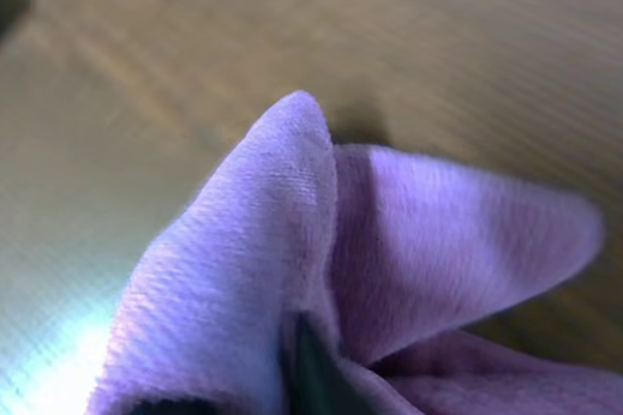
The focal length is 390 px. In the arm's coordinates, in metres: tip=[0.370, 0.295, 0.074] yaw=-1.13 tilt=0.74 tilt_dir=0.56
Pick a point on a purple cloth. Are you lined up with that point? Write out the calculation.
Purple cloth: at (373, 236)
Where the gripper would land if lowered straight down: (256, 340)
Offset right in the image ≈ 0.042 m
Offset up in the image ≈ 0.038 m
Image right, in the arm's axes = (cos(yaw), sin(yaw)) = (cos(-1.13), sin(-1.13)) = (0.427, -0.904)
Image up, in the arm's axes = (-sin(yaw), cos(yaw)) = (0.904, 0.427)
Move = offset right × image right + offset up × image up = 0.042 × (0.427, -0.904) + 0.038 × (0.904, 0.427) = (0.052, -0.022) m
Goal = tip + move = (0.370, 0.295) + (0.052, -0.022) = (0.422, 0.273) m
Distance to move = √(0.052² + (-0.022)²) = 0.056 m
Lined up (within 0.02 m)? 0.056 ≥ 0.02, so no
